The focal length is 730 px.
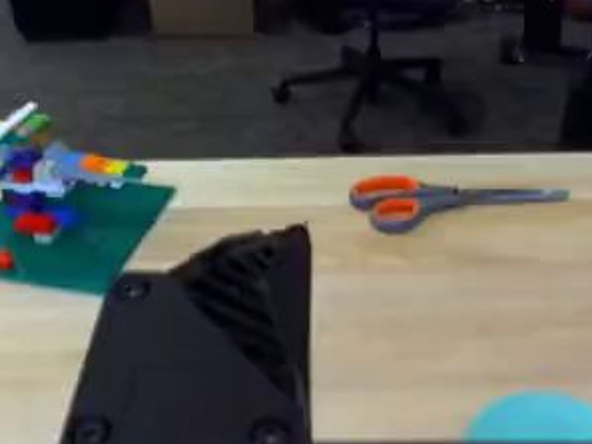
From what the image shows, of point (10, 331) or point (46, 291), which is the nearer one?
point (10, 331)

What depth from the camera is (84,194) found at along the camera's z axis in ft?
2.365

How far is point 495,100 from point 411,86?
340 mm

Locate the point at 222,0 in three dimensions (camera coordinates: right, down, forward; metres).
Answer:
(-0.334, -1.003, 3.254)

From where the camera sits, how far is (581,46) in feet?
9.755

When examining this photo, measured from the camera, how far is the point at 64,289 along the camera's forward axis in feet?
2.007

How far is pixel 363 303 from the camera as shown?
586 mm

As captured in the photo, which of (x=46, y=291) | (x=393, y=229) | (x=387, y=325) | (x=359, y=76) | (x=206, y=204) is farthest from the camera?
(x=359, y=76)

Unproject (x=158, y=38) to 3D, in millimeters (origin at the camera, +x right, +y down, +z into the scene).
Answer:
(-637, -851, 3343)

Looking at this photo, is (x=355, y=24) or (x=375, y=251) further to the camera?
(x=355, y=24)

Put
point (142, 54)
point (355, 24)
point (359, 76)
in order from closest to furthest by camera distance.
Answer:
point (355, 24), point (359, 76), point (142, 54)

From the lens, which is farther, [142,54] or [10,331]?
[142,54]

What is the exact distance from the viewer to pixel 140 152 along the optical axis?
251.4cm

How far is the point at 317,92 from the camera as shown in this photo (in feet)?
9.292

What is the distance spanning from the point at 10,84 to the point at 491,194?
273.3 centimetres

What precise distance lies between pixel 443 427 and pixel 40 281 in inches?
13.74

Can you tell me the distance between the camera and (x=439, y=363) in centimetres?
53.4

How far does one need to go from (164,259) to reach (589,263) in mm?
367

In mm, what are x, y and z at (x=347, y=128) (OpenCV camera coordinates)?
(177, -321, 2463)

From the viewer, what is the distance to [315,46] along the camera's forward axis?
3200mm

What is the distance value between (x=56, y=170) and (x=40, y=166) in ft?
0.048

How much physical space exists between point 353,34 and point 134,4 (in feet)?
3.944

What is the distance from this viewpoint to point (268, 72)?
3.003 metres
